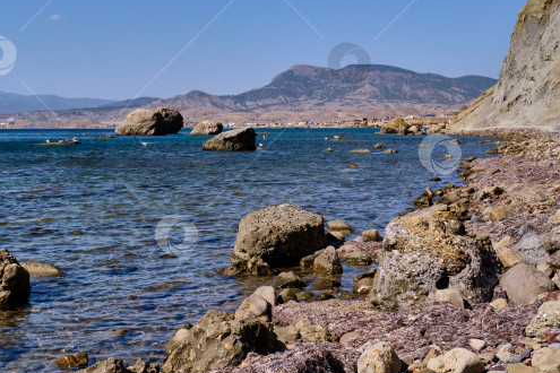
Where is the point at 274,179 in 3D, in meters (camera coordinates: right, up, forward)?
(-0.42, 0.51, 38.29)

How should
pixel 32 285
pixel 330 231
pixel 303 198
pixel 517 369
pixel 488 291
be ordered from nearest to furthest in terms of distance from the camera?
pixel 517 369 → pixel 488 291 → pixel 32 285 → pixel 330 231 → pixel 303 198

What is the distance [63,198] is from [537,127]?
53.0 metres

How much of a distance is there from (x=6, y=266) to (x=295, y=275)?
658 centimetres

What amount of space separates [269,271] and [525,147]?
3561cm

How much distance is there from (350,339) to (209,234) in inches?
425

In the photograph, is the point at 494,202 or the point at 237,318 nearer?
the point at 237,318

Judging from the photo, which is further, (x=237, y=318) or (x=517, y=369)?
(x=237, y=318)

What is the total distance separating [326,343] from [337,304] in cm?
255

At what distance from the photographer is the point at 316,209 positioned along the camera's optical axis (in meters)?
24.5

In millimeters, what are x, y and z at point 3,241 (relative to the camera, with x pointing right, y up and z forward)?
(-8867, -1764, 17783)

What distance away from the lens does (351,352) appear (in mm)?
8178

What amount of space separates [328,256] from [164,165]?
3947 cm

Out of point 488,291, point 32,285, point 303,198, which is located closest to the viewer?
point 488,291

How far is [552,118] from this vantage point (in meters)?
62.8

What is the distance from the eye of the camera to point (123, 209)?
82.2 feet

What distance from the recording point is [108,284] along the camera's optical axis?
13.1m

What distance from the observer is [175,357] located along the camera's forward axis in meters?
8.10

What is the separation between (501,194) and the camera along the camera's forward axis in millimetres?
23205

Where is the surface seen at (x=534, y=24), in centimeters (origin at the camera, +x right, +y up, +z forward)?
(3401, 2185, 7819)

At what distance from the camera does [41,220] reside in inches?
857

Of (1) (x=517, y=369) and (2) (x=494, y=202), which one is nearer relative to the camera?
(1) (x=517, y=369)

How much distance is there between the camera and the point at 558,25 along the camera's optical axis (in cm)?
6770
